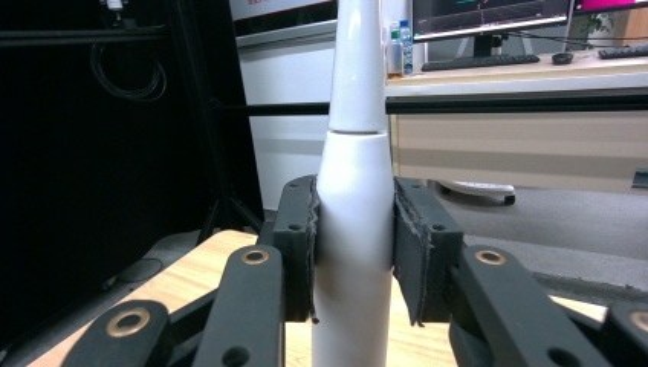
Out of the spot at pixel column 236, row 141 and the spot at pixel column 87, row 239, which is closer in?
The spot at pixel column 87, row 239.

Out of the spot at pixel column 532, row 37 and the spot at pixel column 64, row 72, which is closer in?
The spot at pixel column 64, row 72.

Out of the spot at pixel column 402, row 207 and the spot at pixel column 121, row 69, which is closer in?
The spot at pixel column 402, row 207.

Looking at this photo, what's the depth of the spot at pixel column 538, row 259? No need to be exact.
135 cm.

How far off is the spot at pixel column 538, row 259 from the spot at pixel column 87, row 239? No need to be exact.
173 cm.

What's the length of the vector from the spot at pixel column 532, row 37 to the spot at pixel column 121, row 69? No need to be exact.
194 cm.

